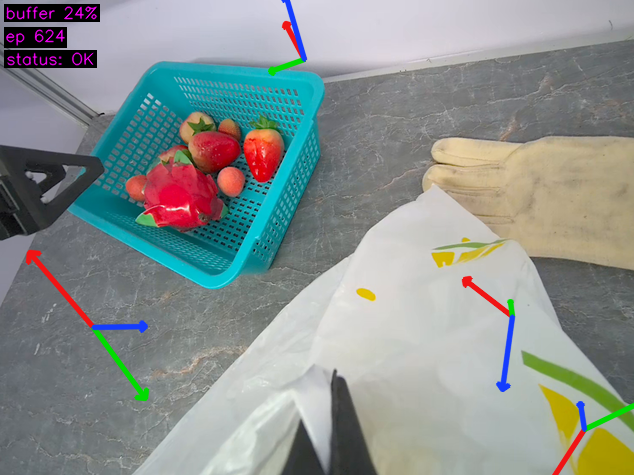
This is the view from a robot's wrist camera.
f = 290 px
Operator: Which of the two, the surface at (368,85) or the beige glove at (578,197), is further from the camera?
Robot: The surface at (368,85).
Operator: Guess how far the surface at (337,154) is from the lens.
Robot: ~42.2 centimeters.
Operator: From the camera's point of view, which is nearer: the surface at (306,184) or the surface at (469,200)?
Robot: The surface at (469,200).
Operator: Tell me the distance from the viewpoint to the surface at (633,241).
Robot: ~26.1 centimeters.
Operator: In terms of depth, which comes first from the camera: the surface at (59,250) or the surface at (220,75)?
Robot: The surface at (220,75).
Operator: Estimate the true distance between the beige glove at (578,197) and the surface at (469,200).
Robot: ~10.3 centimeters.
